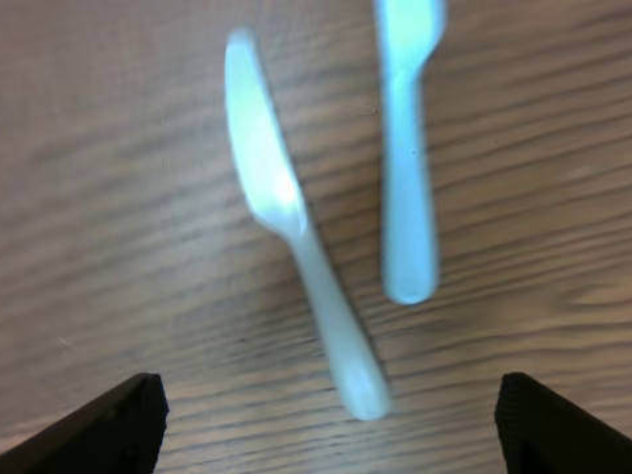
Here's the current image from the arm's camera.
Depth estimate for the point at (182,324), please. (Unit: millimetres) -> 193 mm
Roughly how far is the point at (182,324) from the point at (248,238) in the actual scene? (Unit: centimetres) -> 5.0 cm
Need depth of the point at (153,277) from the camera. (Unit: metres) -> 0.188 m
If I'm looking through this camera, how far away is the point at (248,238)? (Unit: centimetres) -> 18.5 cm
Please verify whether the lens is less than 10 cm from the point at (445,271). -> No
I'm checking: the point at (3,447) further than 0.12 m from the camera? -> Yes
